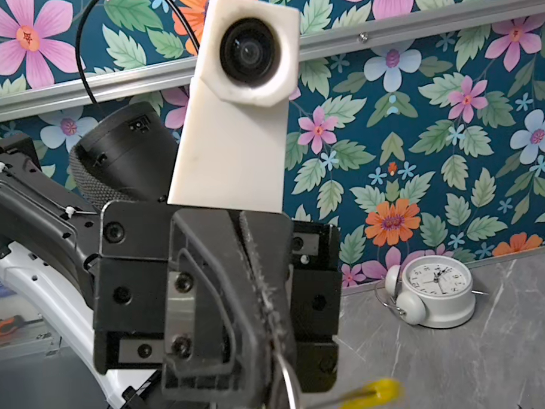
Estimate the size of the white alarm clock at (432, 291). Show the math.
Physical size ≈ 11.9 cm
Edges: (391, 297), (472, 286)
Size in the image = sqrt((472 - 391)^2 + (297 - 286)^2) = 82 px
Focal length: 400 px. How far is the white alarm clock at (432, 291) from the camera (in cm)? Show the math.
Depth = focal length * physical size / size in the image = 400 * 11.9 / 82 = 58.0 cm
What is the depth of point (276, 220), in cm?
14.8
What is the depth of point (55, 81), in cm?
58.1
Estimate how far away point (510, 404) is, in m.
0.50
